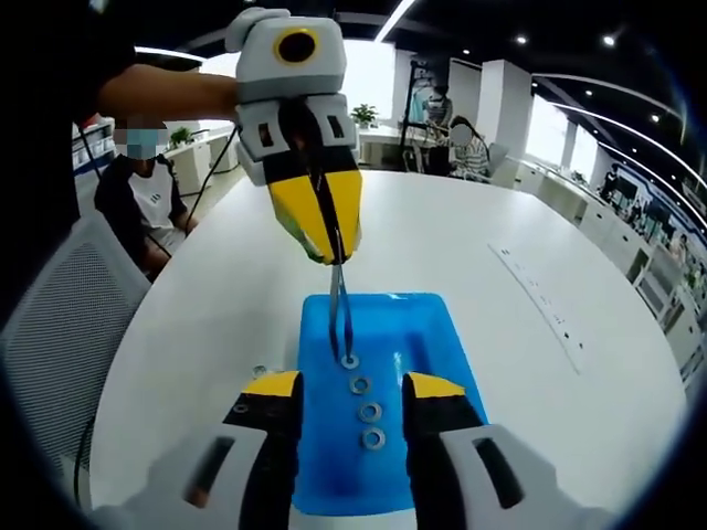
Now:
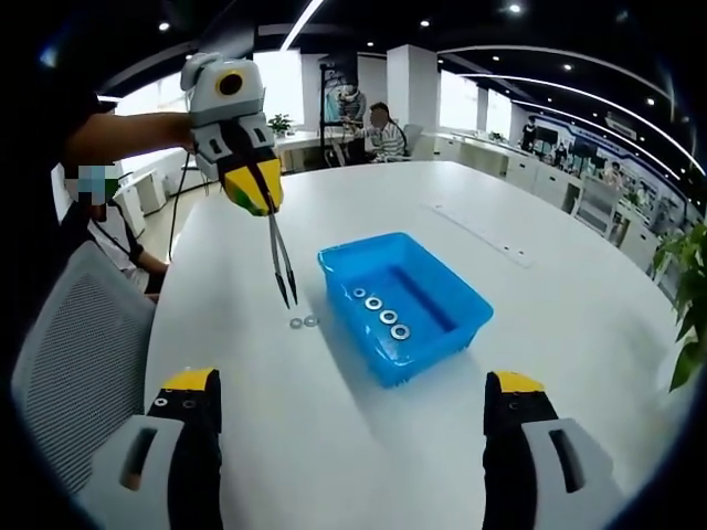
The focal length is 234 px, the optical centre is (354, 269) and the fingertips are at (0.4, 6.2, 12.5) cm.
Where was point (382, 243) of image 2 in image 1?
[406, 303]
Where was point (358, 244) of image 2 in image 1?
[373, 298]
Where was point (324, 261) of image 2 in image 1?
[307, 312]
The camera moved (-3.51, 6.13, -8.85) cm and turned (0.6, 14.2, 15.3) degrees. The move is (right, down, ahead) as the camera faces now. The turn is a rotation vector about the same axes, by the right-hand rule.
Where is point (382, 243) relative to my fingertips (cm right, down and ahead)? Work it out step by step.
Match in image 1: (406, 303)
Lens distortion: small
Corrected for the turn = (406, 303) rotated by (-0.6, -14.2, -15.3) degrees = (355, 298)
Parallax in y = 298 - 243 = 55 px
Pixels from centre = 298 - 269 = 29 px
Depth = (focal length * move down - pixels from centre * move ahead) / parallax = (234 * 6.13 - 29 * (-8.85)) / 55 = (1434.42 - (-256.65)) / 55 = 1691.07 / 55 = 30.7 cm
Right of the camera = (x - centre x) * depth / focal length = (382 - 354) * 30.7 / 234 = 3.7 cm
Down from the camera = (y - centre y) * depth / focal length = (243 - 269) * 30.7 / 234 = -3.4 cm
Offset = (right, down, depth) - fingertips = (3.7, -3.4, 30.7) - (0.4, 6.2, 12.5) = (3.3, -9.6, 18.2) cm
Between the fingers? no
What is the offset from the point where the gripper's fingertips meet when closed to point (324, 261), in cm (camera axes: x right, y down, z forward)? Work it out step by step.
Match in image 1: (307, 312)
Lens distortion: small
Corrected for the turn = (307, 312) rotated by (-0.6, -14.2, -15.3) degrees = (258, 338)
Parallax in y = 338 - 261 = 77 px
Pixels from centre = 338 - 269 = 69 px
Depth = (focal length * move down - pixels from centre * move ahead) / parallax = (234 * 6.13 - 69 * (-8.85)) / 77 = (1434.42 - (-610.65)) / 77 = 2045.07 / 77 = 26.6 cm
Right of the camera = (x - centre x) * depth / focal length = (324 - 354) * 26.6 / 234 = -3.4 cm
Down from the camera = (y - centre y) * depth / focal length = (261 - 269) * 26.6 / 234 = -0.9 cm
Offset = (right, down, depth) - fingertips = (-3.4, -0.9, 26.6) - (0.4, 6.2, 12.5) = (-3.8, -7.1, 14.1) cm
Between the fingers? no
